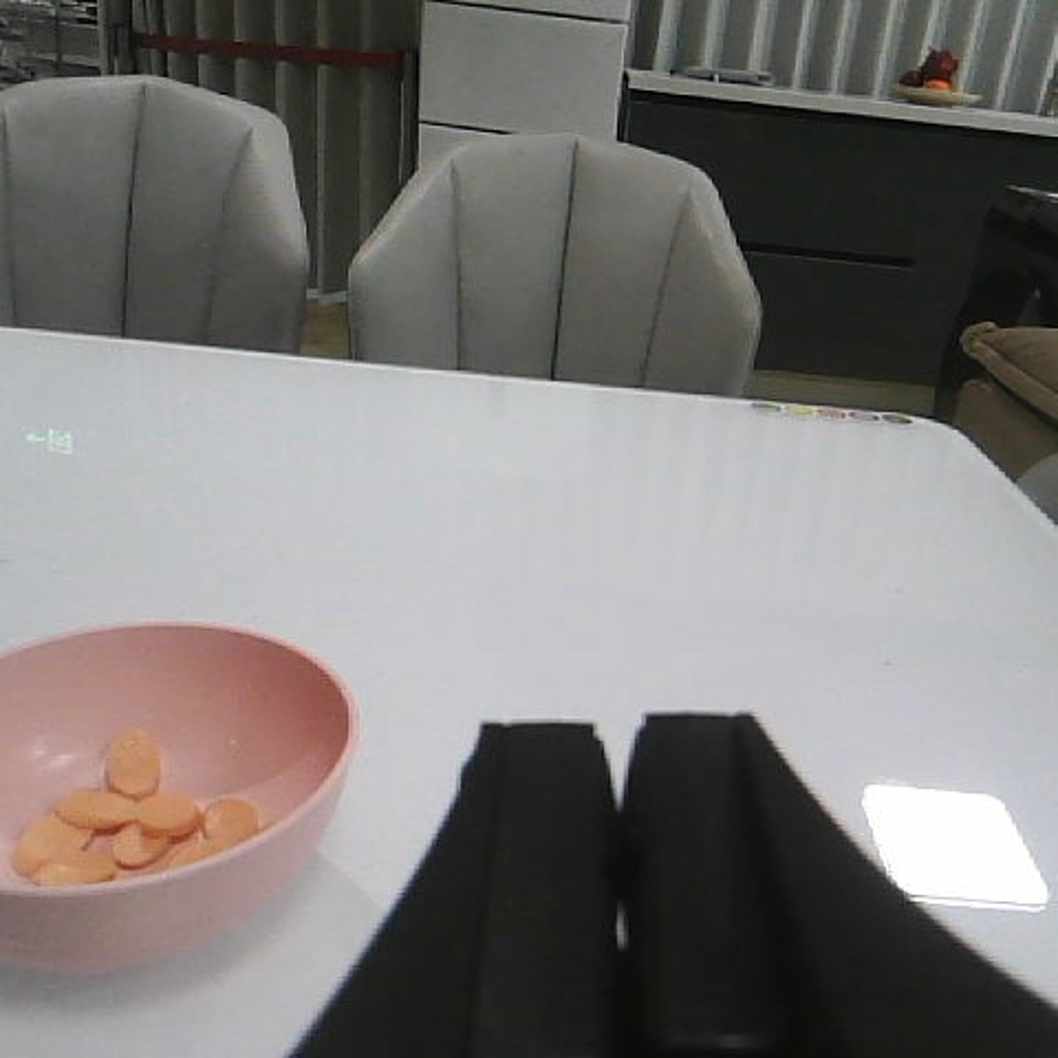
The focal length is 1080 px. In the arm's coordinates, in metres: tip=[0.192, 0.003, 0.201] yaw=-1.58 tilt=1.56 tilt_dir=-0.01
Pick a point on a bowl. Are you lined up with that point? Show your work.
Bowl: pixel (113, 783)
Going straight down, the gripper lands at: (620, 801)
Offset right in the picture ≈ -0.162 m
Offset up in the picture ≈ 0.219 m
Picture right, in the arm's axes = (cos(yaw), sin(yaw)) = (cos(-1.58), sin(-1.58)) = (-0.009, -1.000)
Picture up, in the arm's axes = (-sin(yaw), cos(yaw)) = (1.000, -0.009)
Move = offset right × picture right + offset up × picture up = -0.162 × (-0.009, -1.000) + 0.219 × (1.000, -0.009) = (0.220, 0.160) m
New position = tip + move = (0.192, 0.003) + (0.220, 0.160) = (0.412, 0.163) m
Distance to move = √(0.220² + 0.160²) = 0.272 m
Lined up (within 0.02 m)? 0.272 ≥ 0.02, so no
